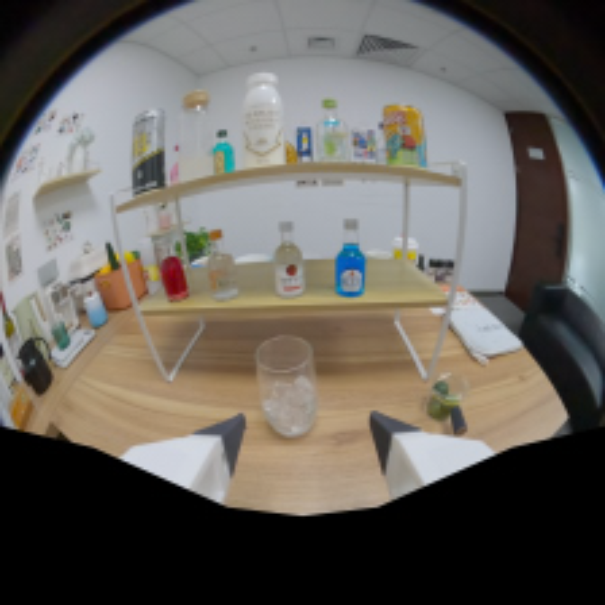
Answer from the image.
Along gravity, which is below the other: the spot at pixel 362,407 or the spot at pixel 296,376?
spot at pixel 362,407
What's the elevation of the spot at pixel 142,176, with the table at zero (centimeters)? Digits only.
35.8
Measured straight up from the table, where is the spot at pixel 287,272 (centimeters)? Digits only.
19.6
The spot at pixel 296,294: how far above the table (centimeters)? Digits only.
16.5
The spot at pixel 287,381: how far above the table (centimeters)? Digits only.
12.0
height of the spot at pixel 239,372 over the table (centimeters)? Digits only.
0.0
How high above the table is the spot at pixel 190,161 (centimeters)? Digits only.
35.6
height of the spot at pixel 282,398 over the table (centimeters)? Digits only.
9.5
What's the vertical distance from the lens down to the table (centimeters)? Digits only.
29.3
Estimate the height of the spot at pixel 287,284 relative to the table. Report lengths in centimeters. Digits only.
18.0
